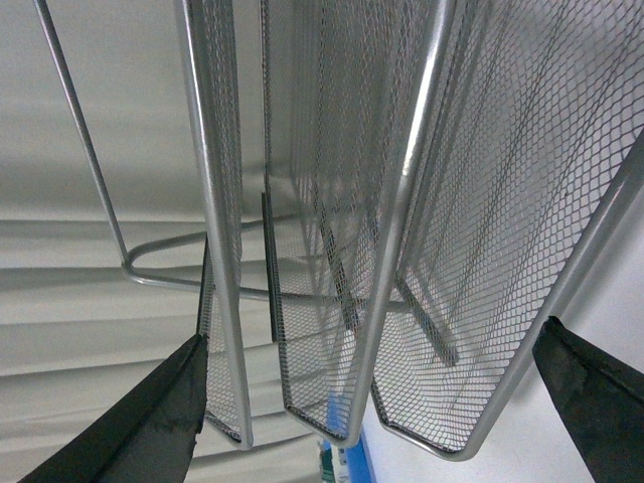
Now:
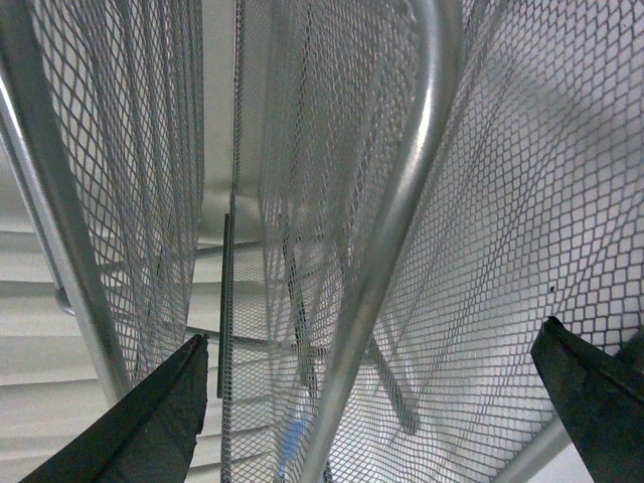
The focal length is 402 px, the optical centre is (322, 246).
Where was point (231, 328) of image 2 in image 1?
[278, 285]
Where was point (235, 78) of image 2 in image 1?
[263, 64]
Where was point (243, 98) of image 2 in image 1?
[271, 81]
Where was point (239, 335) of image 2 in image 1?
[286, 291]
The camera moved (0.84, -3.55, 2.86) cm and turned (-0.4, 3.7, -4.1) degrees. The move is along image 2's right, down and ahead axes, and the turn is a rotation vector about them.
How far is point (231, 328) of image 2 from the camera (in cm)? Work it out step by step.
In image 1: (278, 285)
Lens distortion: small
Without the rotation = (278, 285) rotated by (0.4, -3.7, 4.1) degrees = (249, 278)
Parallax in y = 278 − 328 = -50 px
Pixels from centre = 278 − 246 = 32 px
Depth = (focal length × move down − pixels from centre × move ahead) ÷ parallax = (402 × (-3.55) − 32 × 2.86) ÷ (-50) = (-1427.1 − 91.52) ÷ (-50) = -1518.62 ÷ (-50) = 30.4 cm
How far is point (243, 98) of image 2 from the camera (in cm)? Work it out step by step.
In image 1: (271, 81)
Lens distortion: small
Without the rotation = (271, 81) rotated by (0.4, -3.7, 4.1) degrees = (256, 72)
Parallax in y = 72 − 98 = -26 px
Pixels from centre = 72 − 246 = -174 px
Depth = (focal length × move down − pixels from centre × move ahead) ÷ parallax = (402 × (-3.55) − (-174) × 2.86) ÷ (-26) = (-1427.1 − (-497.64)) ÷ (-26) = -929.46 ÷ (-26) = 35.7 cm
